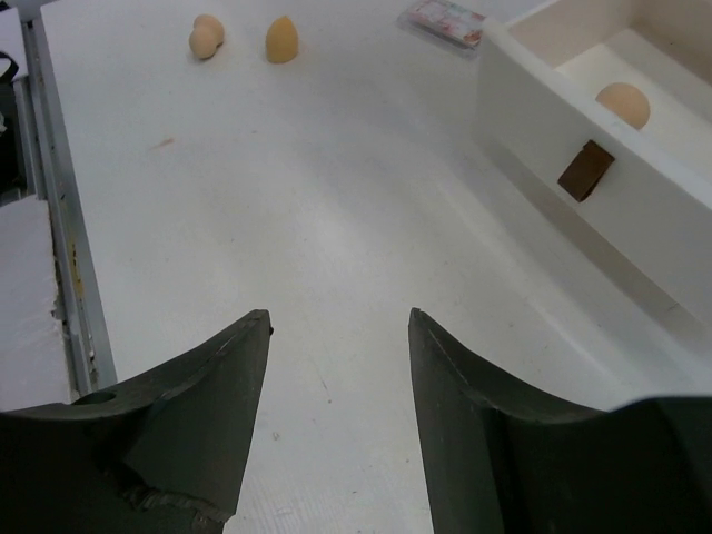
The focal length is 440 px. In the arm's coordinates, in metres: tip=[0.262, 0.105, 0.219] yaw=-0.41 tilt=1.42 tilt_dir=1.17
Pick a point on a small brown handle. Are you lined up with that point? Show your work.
Small brown handle: at (590, 166)
Where the gripper would land if lowered vertically: (367, 434)
Error right in the image ≈ 0.147 m
Error up in the image ≈ 0.134 m
Image right, in the arm's axes = (cos(yaw), sin(yaw)) = (cos(-0.41), sin(-0.41)) = (0.917, -0.399)
Image up, in the arm's axes = (-sin(yaw), cos(yaw)) = (0.399, 0.917)
Move = error right × image right + error up × image up = 0.147 × (0.917, -0.399) + 0.134 × (0.399, 0.917) = (0.188, 0.064) m
Target = tip + move = (0.262, 0.105) + (0.188, 0.064) = (0.450, 0.169) m
Distance to move = √(0.188² + 0.064²) = 0.199 m
Lined up (within 0.02 m)? 0.199 ≥ 0.02, so no
